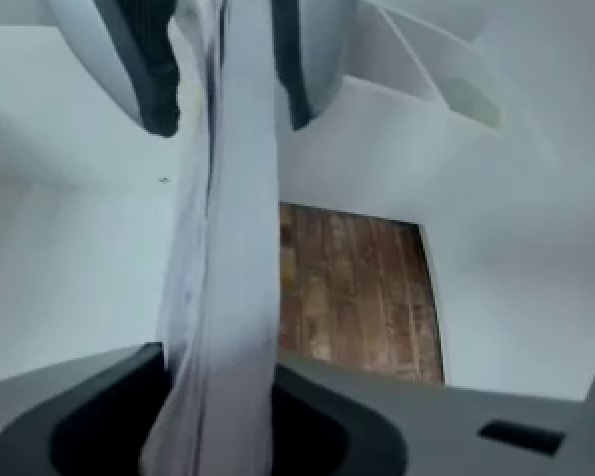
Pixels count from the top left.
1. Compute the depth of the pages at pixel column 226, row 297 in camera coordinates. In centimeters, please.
8.8 centimeters
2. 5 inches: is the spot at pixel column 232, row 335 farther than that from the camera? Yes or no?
no
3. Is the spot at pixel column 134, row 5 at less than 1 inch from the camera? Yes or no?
no
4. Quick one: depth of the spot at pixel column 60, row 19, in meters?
0.058 meters
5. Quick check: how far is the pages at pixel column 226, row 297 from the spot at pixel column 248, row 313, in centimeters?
0.8 centimeters
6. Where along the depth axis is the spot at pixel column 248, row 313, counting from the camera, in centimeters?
8.9 centimeters
